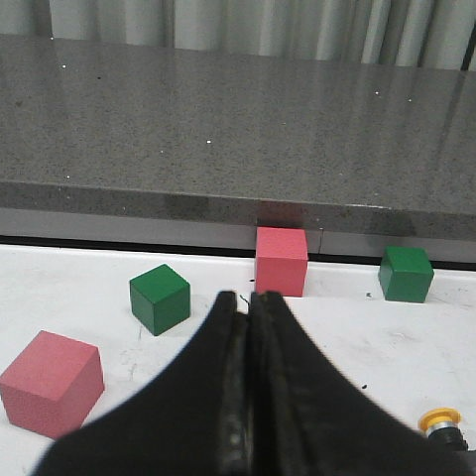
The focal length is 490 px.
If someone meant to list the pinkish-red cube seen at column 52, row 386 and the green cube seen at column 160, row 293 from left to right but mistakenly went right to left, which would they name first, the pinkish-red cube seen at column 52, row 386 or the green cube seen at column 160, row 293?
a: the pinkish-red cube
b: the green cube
b

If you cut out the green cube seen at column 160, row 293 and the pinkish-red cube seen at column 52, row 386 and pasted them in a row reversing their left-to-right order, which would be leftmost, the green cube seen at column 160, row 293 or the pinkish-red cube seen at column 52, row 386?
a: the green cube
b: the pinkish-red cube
a

